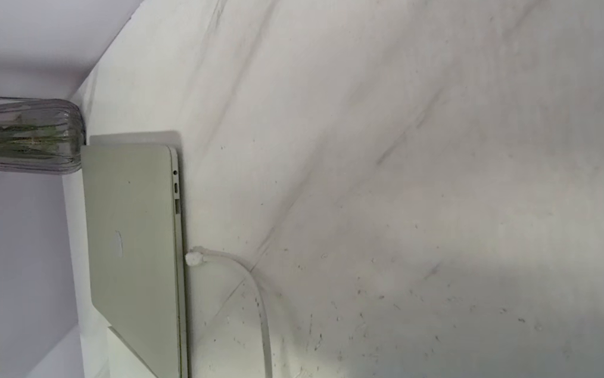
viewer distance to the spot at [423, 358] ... 0.179 metres
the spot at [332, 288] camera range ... 0.220 metres
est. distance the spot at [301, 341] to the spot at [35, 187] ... 0.691 metres
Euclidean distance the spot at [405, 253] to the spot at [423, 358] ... 0.044 metres
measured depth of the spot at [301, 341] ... 0.245 metres
